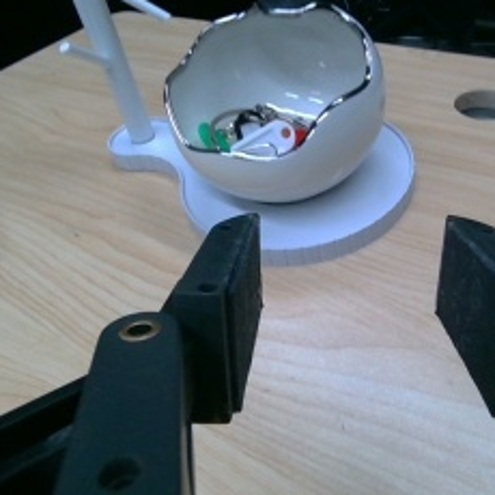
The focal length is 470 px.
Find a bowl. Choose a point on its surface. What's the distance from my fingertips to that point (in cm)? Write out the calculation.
Where the fingertips would meet: pixel (350, 263), depth ~ 11.2 cm
Bowl: pixel (274, 85), depth ~ 34.0 cm
Forward = object depth - fingertip depth = 34.0 - 11.2 = 22.8 cm
Right of the fingertips ~ -3.7 cm
Down from the fingertips ~ -11.7 cm
Total distance = sqrt(forward**2 + right**2 + down**2) = sqrt(22.8**2 + (-3.7)**2 + (-11.7)**2) = 25.9 cm
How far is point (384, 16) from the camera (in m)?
1.884
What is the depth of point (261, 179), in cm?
26.5
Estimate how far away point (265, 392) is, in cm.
23.3
